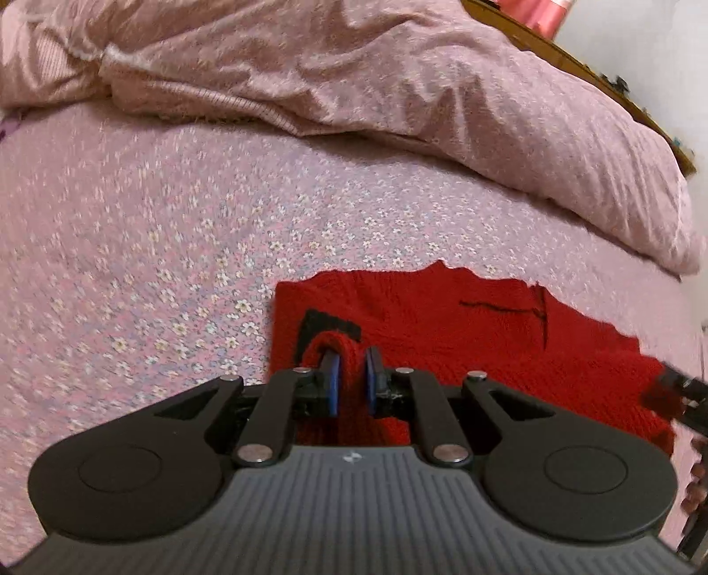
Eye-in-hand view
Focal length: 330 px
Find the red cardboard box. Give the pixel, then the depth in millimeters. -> No red cardboard box in view, so I can't say.
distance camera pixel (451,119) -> 375 millimeters.
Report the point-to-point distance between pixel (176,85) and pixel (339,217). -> 262 millimeters.
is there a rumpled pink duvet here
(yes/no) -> Yes.
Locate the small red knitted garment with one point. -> (464,327)
